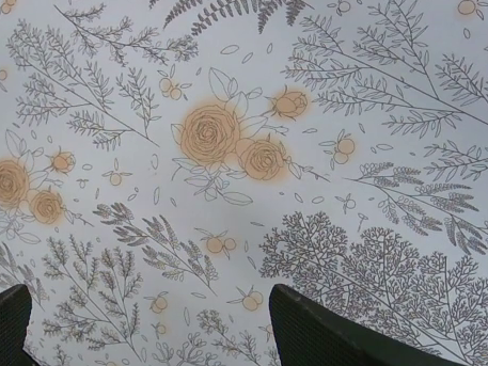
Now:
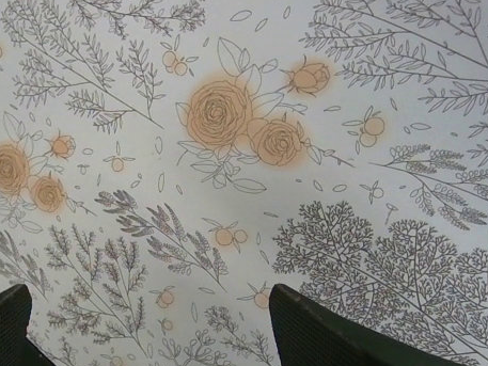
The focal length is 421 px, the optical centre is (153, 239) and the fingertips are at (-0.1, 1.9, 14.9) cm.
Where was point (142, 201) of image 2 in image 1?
[138, 212]
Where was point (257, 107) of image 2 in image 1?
[245, 128]
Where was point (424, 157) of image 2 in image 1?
[388, 173]
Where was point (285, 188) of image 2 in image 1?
[270, 200]
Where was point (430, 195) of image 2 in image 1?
[395, 206]
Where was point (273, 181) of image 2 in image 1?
[259, 194]
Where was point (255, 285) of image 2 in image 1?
[243, 289]
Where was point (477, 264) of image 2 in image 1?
[436, 265]
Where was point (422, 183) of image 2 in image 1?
[387, 196]
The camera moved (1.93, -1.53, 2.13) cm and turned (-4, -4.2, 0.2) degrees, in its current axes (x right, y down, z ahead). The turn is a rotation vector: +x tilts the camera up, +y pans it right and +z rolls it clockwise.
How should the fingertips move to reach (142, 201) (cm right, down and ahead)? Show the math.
In image 1: (138, 212)
Lens distortion: small
Without the rotation = (138, 212) rotated by (4, 4.2, -0.2) degrees = (169, 182)
Shift in x = 169 - 142 = 27 px
Pixels from centre = 169 - 153 = 16 px
Depth = (focal length * move right - pixels from centre * move ahead) / shift = (421 * 1.93 - 16 * 2.13) / 27 = (812.53 - 34.08) / 27 = 778.45 / 27 = 28.8 cm
Right of the camera = (x - centre x) * depth / focal length = (142 - 153) * 28.8 / 421 = -0.8 cm
Down from the camera = (y - centre y) * depth / focal length = (201 - 239) * 28.8 / 421 = -2.6 cm
From the fingertips = (right, down, depth) - fingertips = (-0.8, -2.6, 28.8) - (-0.1, 1.9, 14.9) = (-0.7, -4.5, 13.9) cm
Between the fingers? no
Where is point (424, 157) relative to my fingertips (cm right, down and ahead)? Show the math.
In image 1: (388, 173)
Lens distortion: small
Without the rotation = (388, 173) rotated by (4, 4.2, -0.2) degrees = (434, 138)
Shift in y = 138 - 157 = -19 px
Pixels from centre = 138 - 239 = -101 px
Depth = (focal length * move down - pixels from centre * move ahead) / shift = (421 * (-1.53) - (-101) * 2.13) / (-19) = (-644.13 - (-215.13)) / (-19) = -429 / (-19) = 22.6 cm
Right of the camera: about 14.8 cm
Down from the camera: about -4.5 cm
From the fingertips = (right, down, depth) - fingertips = (14.8, -4.5, 22.6) - (-0.1, 1.9, 14.9) = (14.9, -6.4, 7.7) cm
Between the fingers? no
